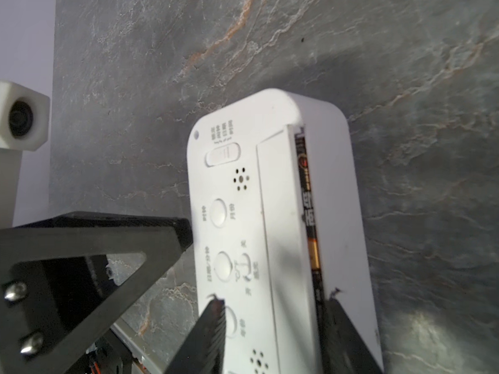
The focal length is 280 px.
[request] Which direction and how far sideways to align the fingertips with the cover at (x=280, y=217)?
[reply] 0.3 centimeters right
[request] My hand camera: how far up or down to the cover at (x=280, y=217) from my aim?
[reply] 2.7 centimeters up
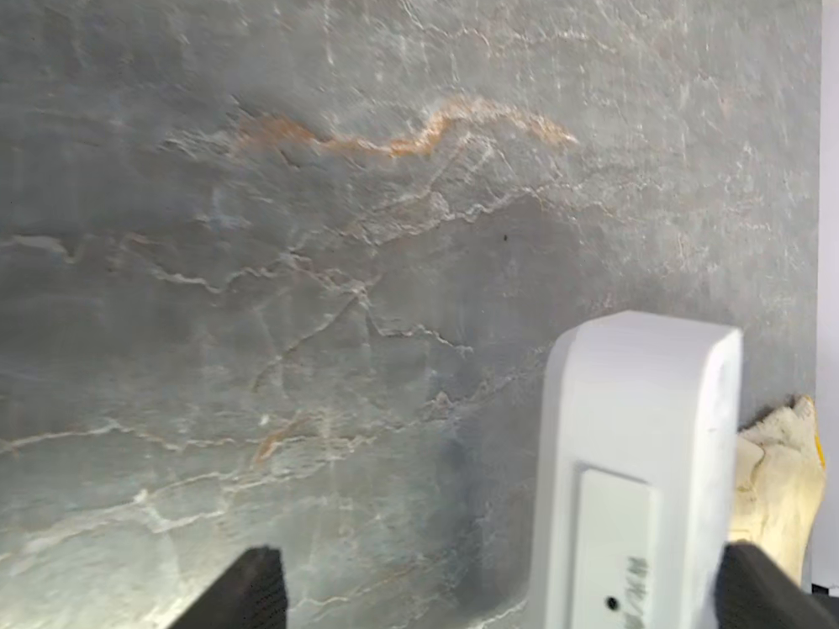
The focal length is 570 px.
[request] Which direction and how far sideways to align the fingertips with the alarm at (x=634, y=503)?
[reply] 3.6 centimeters right
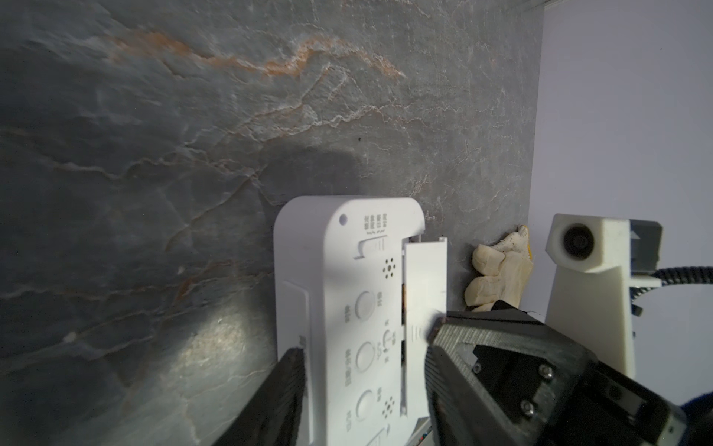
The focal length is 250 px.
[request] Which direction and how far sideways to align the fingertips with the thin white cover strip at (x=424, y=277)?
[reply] 3.4 centimeters right
